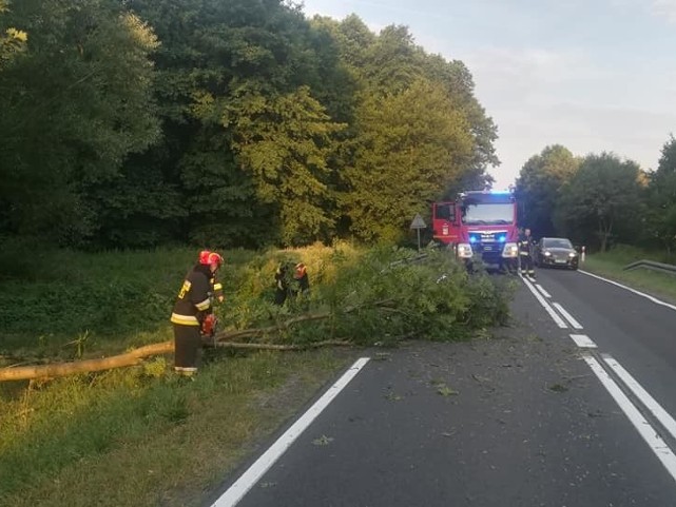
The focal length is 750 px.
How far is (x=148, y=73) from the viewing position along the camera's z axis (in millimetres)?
22802

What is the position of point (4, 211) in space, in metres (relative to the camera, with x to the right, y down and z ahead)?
(-8.81, -1.12, 20.32)

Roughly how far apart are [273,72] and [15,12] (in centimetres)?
2470

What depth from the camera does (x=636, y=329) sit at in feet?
46.1

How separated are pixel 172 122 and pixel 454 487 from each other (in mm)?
35625

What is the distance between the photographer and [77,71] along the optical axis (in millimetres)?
15246

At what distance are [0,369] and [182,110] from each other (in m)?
28.4

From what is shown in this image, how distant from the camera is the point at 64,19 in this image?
51.4 ft

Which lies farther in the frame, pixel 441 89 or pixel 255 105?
pixel 441 89

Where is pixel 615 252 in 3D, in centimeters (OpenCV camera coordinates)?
(2140, -8, 5649)

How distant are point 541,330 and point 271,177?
79.6 feet

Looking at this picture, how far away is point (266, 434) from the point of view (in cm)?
697

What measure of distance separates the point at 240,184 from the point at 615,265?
2159 centimetres

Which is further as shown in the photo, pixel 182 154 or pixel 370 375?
pixel 182 154

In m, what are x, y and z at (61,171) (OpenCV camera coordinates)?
(-5.93, -1.77, 16.41)

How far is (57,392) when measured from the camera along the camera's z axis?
10016 mm

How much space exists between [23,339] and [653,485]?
15.6 metres

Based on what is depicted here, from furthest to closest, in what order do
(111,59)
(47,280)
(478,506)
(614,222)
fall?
(614,222)
(47,280)
(111,59)
(478,506)

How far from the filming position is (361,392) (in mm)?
8741

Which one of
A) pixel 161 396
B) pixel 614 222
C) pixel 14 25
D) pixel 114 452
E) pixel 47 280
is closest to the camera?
pixel 114 452

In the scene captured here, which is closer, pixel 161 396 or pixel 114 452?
pixel 114 452

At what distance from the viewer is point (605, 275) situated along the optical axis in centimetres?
3243

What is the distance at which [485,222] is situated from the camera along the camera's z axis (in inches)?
1091
